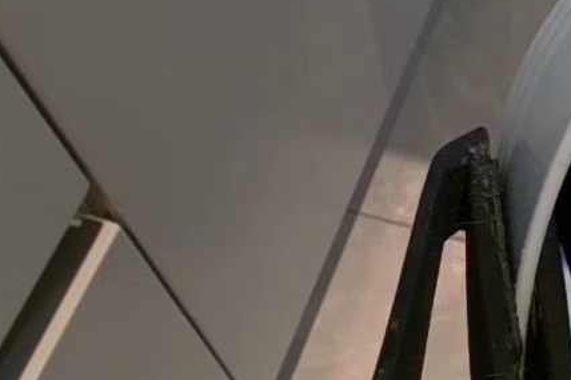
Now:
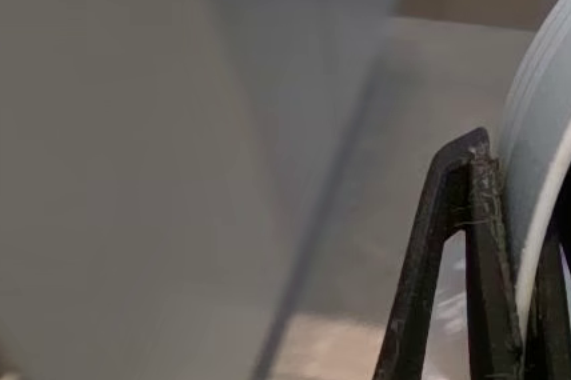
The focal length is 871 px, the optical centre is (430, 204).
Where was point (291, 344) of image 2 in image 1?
[381, 183]
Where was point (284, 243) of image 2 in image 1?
[383, 80]
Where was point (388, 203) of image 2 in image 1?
[488, 42]
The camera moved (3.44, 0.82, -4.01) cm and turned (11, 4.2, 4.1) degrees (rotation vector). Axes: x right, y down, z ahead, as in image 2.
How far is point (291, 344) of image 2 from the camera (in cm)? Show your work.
Match in image 1: (381, 183)
Lens distortion: small
With the camera's turn undone = (381, 183) rotated by (-11, -4.2, -4.1) degrees = (320, 358)
Disparity in x = 320 − 291 = 29 px
Pixels from centre = 320 − 430 = -110 px
Depth = (focal length × move right − pixels from centre × move ahead) / disparity = (871 × 3.44 − (-110) × (-4.01)) / 29 = (2996.24 − 441.1) / 29 = 2555.14 / 29 = 88.1 cm
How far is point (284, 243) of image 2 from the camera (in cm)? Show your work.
Match in image 1: (383, 80)
Lens distortion: small
With the camera's turn undone = (383, 80) rotated by (-11, -4.2, -4.1) degrees = (316, 254)
Disparity in x = 316 − 284 = 32 px
Pixels from centre = 316 − 430 = -114 px
Depth = (focal length × move right − pixels from centre × move ahead) / disparity = (871 × 3.44 − (-114) × (-4.01)) / 32 = (2996.24 − 457.14) / 32 = 2539.1 / 32 = 79.3 cm
